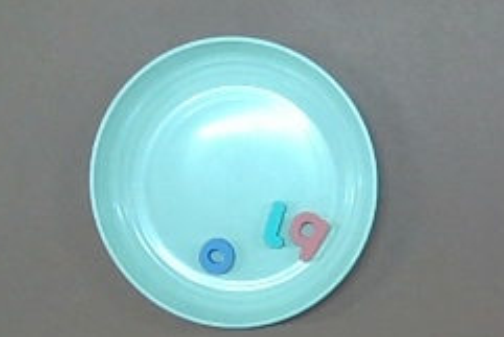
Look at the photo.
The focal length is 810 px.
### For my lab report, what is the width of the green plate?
19.8 centimetres

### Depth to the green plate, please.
57.1 centimetres

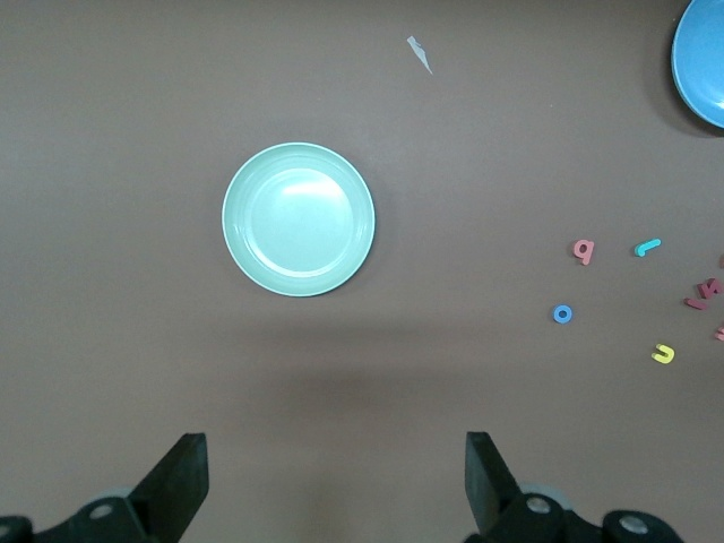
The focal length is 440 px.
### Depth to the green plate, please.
58.4 centimetres

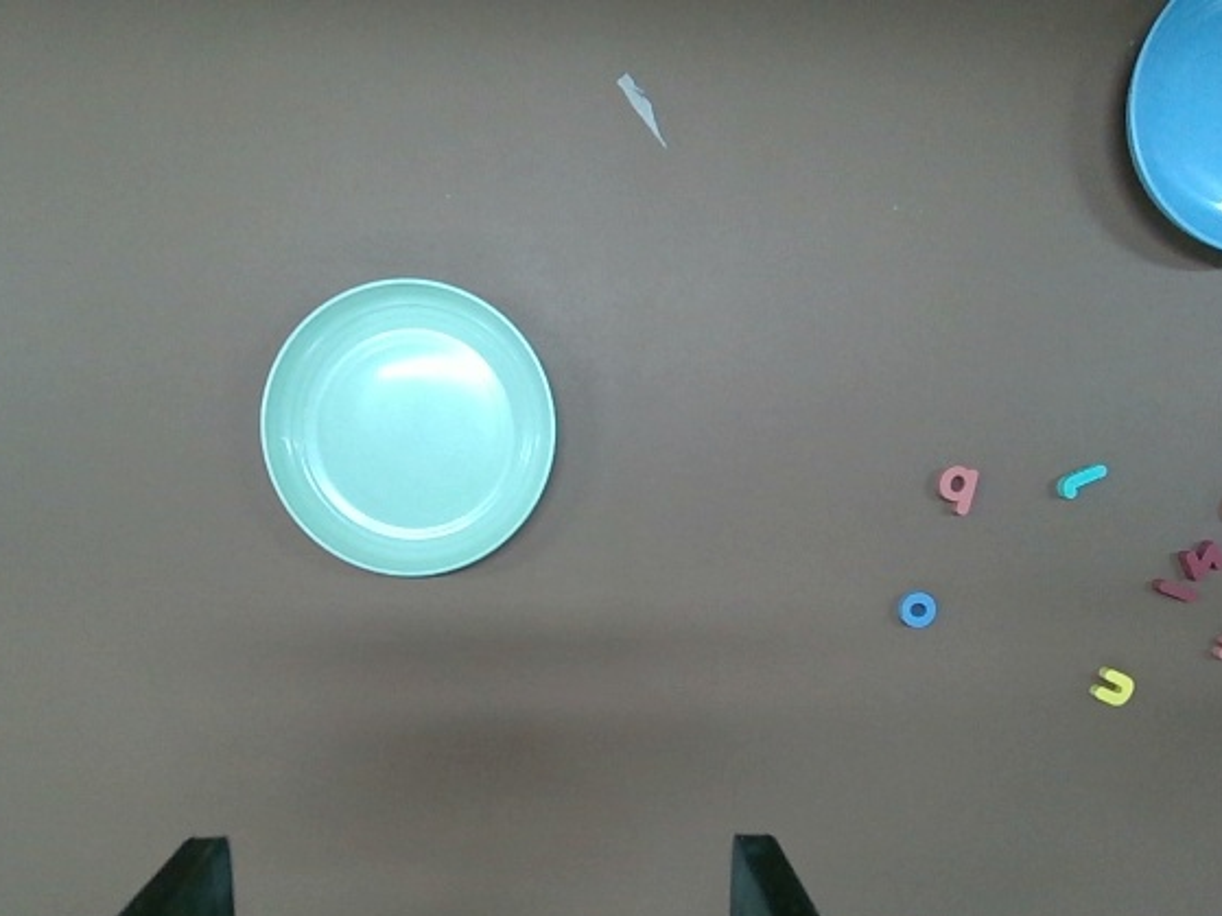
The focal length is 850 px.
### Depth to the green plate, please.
58.5 centimetres

